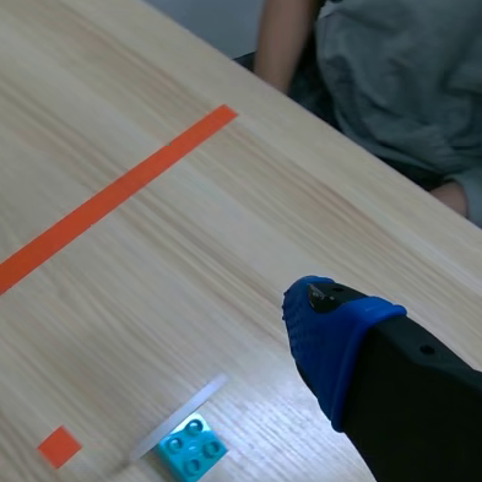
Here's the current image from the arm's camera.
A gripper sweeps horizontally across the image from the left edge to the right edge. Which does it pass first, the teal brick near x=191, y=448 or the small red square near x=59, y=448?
The small red square

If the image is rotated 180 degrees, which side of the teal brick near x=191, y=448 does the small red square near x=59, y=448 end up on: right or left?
Right

